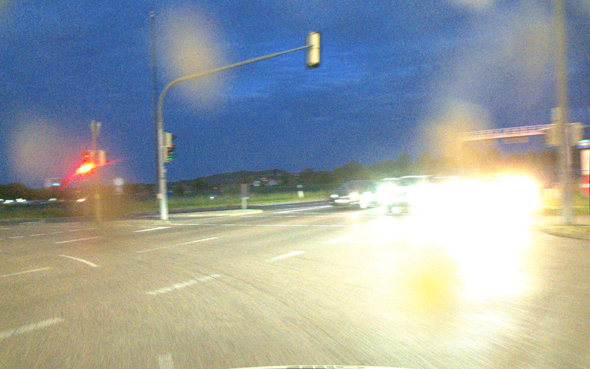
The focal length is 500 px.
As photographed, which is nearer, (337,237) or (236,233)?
(337,237)

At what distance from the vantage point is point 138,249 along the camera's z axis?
39.8 ft

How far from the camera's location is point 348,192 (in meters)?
26.1

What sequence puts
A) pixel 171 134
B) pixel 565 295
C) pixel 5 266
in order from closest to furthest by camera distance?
pixel 565 295, pixel 5 266, pixel 171 134

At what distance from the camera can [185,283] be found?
7886 millimetres

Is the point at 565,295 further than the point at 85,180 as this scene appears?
No

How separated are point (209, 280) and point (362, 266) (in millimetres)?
2763

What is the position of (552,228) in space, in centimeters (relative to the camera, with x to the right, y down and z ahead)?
(679, 122, 1331)

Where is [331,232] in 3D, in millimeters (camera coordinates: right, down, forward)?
(932, 1450, 14791)

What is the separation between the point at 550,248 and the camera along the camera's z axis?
33.9 feet

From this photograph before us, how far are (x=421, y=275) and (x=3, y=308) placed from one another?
6.06 metres

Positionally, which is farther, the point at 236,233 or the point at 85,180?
the point at 85,180

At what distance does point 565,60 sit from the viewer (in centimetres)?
1449

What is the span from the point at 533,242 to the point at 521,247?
89 centimetres

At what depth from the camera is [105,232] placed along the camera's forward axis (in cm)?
1651

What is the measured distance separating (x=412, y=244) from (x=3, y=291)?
27.3 ft

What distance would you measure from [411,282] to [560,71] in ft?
33.9

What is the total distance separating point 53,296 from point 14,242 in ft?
28.2

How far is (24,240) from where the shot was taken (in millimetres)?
14976

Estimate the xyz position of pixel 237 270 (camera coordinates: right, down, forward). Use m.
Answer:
(-1.14, 1.54, 8.98)

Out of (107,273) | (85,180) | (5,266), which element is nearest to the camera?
(107,273)

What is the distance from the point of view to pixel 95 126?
20.6 meters

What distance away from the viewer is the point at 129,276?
8598 mm
